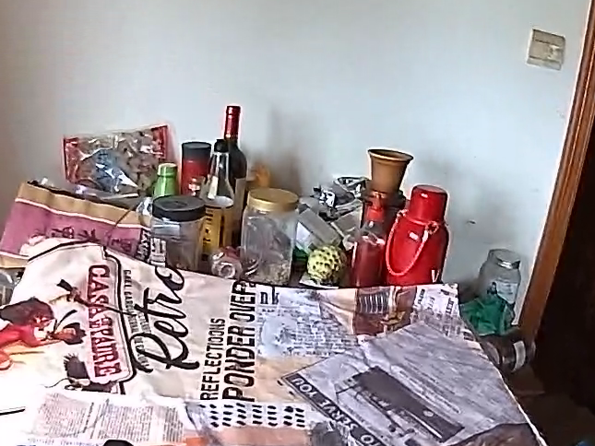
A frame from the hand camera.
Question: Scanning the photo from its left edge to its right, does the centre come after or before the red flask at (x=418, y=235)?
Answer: Before

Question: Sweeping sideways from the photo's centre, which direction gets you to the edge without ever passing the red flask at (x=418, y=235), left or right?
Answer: Left

